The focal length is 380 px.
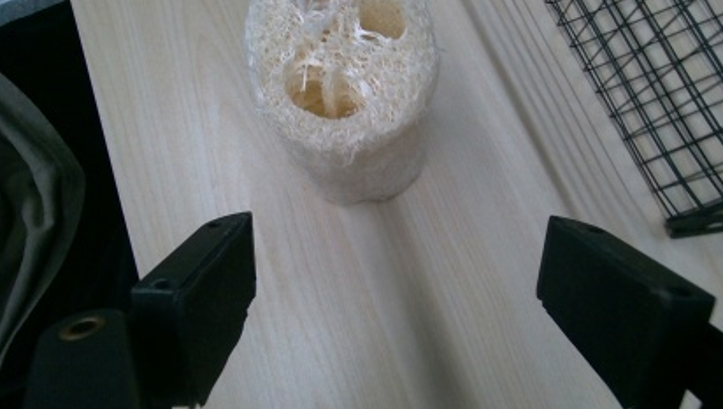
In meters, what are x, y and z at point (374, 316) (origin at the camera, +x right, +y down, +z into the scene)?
(0.006, 0.052, 0.177)

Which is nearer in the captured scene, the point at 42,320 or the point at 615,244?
the point at 615,244

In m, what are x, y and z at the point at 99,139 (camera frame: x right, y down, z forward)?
(-0.227, -0.056, 0.326)

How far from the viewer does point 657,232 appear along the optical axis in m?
0.170

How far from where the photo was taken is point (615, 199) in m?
0.175

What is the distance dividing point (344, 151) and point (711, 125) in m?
0.177

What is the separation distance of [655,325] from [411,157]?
0.335 ft

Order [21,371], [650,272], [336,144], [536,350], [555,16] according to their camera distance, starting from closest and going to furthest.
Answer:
[650,272]
[336,144]
[536,350]
[555,16]
[21,371]

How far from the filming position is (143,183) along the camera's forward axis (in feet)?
0.660

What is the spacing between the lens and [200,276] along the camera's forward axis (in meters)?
0.069

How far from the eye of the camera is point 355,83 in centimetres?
11.6

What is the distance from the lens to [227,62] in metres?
0.209

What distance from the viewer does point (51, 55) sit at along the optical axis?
0.337m

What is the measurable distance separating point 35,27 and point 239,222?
15.83 inches

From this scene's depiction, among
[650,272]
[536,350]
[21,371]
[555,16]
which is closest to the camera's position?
[650,272]

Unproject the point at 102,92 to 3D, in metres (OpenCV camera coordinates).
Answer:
(-0.147, -0.064, 0.214)

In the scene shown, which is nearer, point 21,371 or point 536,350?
point 536,350

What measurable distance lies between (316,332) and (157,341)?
121 millimetres

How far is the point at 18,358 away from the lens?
27.5 cm

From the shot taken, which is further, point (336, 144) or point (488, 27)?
point (488, 27)

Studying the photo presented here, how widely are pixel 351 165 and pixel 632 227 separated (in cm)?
13.5

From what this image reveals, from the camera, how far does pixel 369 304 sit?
17.8cm

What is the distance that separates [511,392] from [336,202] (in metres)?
0.115
